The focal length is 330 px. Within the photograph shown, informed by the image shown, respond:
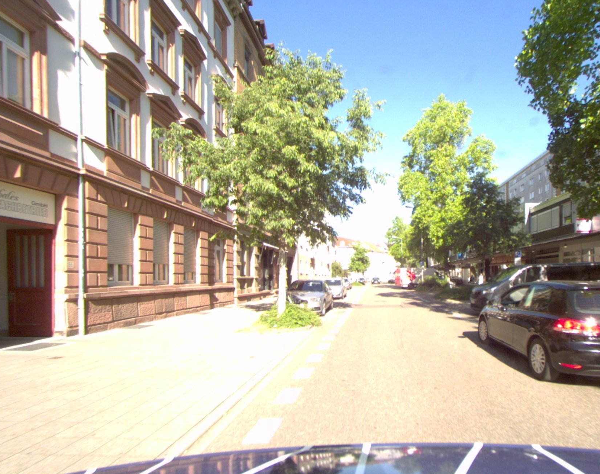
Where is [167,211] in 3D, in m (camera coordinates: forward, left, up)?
(13.22, 4.49, 0.80)

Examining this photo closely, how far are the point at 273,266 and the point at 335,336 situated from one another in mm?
17169

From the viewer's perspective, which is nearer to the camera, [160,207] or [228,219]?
[160,207]

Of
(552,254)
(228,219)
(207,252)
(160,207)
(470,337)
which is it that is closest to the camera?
(470,337)

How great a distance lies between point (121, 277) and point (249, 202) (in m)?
5.02

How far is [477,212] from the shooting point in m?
19.6

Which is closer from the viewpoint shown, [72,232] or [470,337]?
[470,337]

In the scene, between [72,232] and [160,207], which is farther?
[160,207]

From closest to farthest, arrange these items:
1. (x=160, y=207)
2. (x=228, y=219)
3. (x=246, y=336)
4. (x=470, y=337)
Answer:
(x=470, y=337) → (x=246, y=336) → (x=160, y=207) → (x=228, y=219)

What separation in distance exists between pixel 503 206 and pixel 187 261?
18.2 meters

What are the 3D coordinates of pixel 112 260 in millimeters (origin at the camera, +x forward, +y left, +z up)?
(10800, 5178, -754)

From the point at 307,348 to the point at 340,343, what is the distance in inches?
33.5

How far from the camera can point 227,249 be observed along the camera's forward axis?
17.9 m

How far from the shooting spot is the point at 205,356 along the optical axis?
714 centimetres

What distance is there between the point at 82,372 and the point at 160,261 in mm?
6890

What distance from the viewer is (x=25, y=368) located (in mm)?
6665

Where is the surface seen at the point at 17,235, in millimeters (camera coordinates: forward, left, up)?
(9499, 6475, -74)

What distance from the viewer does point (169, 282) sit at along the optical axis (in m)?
13.2

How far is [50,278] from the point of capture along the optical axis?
9.23 meters

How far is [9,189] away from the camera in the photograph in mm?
8566

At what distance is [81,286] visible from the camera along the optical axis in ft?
31.3

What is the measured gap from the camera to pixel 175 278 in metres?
13.4

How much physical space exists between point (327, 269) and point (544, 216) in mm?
32335
